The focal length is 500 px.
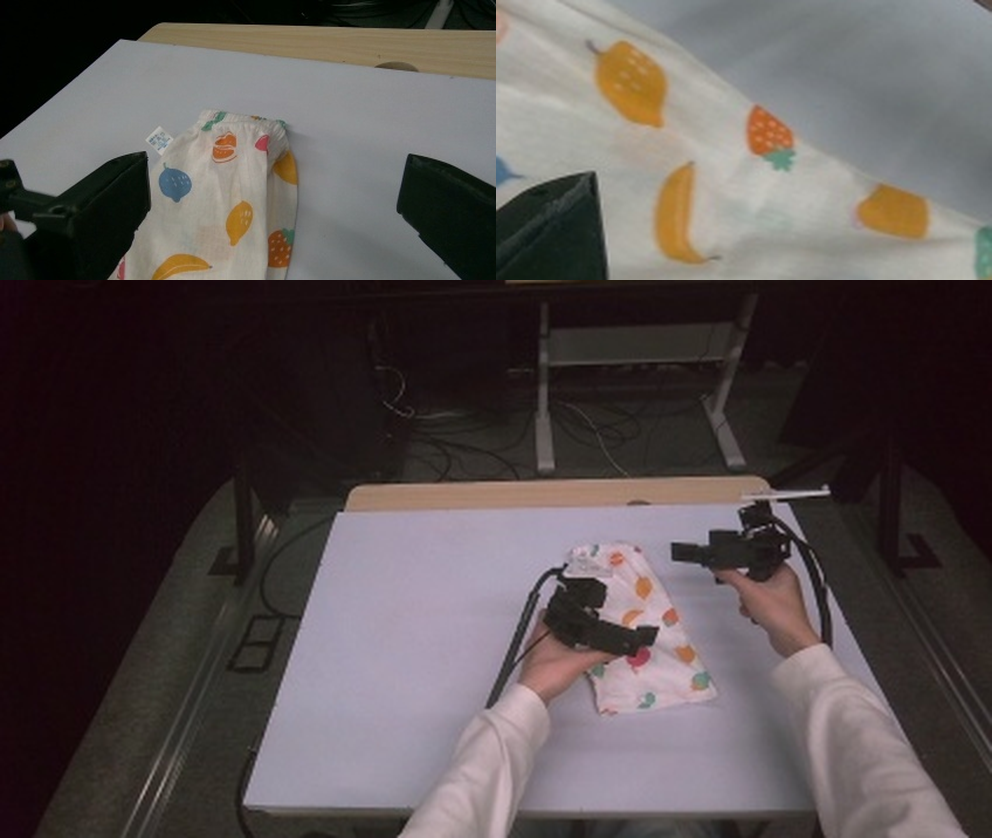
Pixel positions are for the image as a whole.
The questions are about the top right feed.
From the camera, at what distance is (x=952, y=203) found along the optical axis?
0.726 feet

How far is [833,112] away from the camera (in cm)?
24.2

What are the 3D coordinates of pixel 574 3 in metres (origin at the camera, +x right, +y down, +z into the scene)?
(-0.061, -0.050, 0.191)

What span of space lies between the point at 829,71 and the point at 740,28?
0.052 metres

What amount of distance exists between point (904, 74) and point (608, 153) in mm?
174

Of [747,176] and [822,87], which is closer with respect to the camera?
[747,176]

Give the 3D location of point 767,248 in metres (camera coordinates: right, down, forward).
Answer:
(0.009, 0.041, 0.182)

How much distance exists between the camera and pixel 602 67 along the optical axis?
192mm

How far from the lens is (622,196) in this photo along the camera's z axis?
7.04 inches

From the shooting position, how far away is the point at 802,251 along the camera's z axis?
185 millimetres

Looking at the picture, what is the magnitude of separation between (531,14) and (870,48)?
0.590ft

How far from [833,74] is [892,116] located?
1.54 inches

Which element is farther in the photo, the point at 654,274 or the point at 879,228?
the point at 879,228

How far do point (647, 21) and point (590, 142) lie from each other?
91 millimetres

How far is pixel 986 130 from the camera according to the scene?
10.35 inches

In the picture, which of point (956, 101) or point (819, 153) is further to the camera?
point (956, 101)

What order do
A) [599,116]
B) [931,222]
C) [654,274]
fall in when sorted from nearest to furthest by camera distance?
[654,274] < [599,116] < [931,222]

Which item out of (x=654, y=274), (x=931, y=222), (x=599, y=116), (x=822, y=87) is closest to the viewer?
(x=654, y=274)

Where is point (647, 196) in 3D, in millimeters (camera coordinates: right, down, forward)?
(-34, 21, 182)

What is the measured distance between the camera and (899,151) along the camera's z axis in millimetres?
235

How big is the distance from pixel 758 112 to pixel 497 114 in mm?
100

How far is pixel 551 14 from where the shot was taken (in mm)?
186

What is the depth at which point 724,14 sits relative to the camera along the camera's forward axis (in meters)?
0.272
